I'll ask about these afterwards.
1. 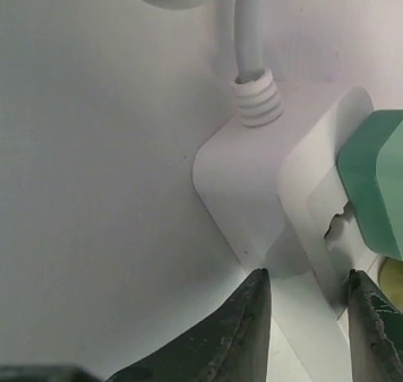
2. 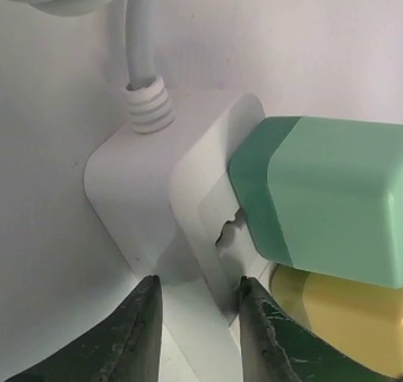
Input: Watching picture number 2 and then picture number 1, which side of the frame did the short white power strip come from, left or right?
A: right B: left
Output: B
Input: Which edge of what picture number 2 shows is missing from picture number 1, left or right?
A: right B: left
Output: A
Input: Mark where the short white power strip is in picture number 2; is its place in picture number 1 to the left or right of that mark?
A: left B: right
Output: B
